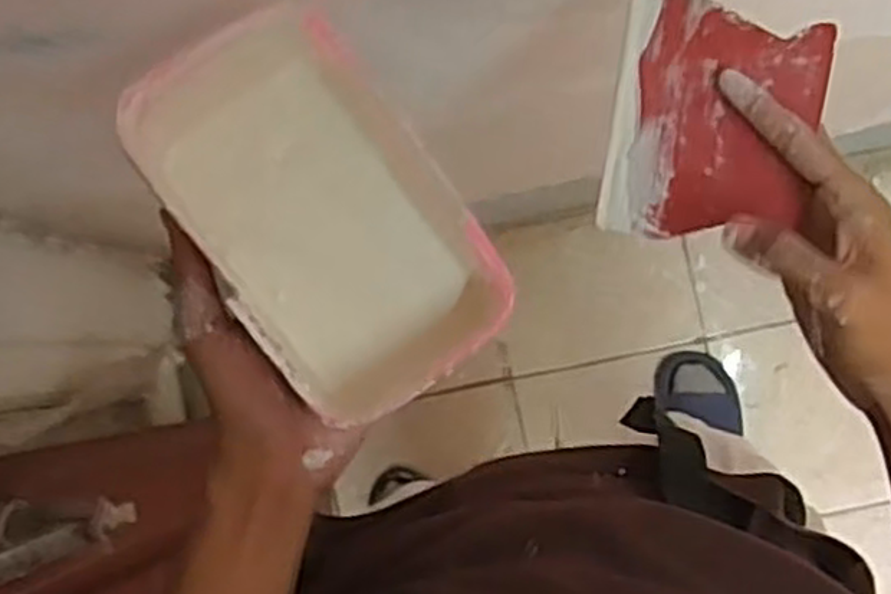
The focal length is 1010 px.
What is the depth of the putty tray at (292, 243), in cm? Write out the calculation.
Endpoints: (196, 42), (437, 384)
Actual size ≈ 20.2 cm
Apparent size = √((437 - 196)² + (384 - 42)²) = 418 px
Distance = focal length × actual size / apparent size = 1010 × 20.2 / 418 = 48.8 cm
